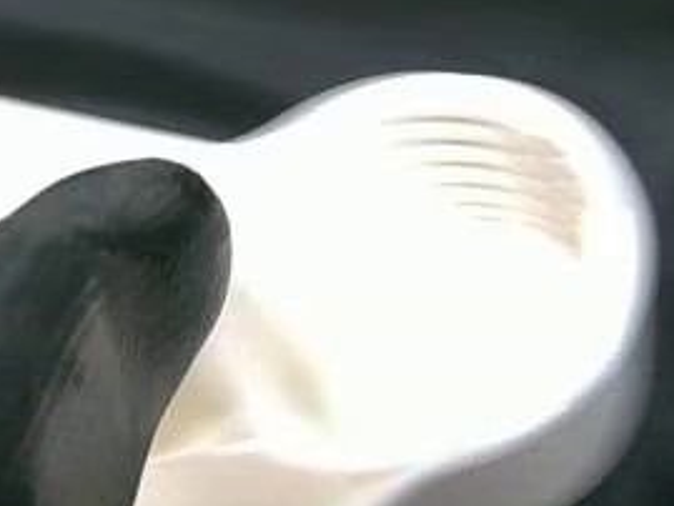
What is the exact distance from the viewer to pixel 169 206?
9.0 centimetres

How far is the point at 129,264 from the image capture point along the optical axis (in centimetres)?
8.2

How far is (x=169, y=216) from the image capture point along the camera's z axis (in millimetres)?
89

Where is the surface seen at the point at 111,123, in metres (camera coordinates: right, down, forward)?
(-0.044, -0.026, 0.203)

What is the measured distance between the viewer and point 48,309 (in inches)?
2.79

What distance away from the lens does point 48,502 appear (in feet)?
0.225

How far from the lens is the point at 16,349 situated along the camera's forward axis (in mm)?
67

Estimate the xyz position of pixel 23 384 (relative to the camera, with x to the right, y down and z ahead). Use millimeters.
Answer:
(-19, 8, 66)

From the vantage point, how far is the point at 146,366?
8.8 cm

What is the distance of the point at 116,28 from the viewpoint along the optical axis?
8.87 inches

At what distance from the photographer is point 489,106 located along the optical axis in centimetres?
16.7
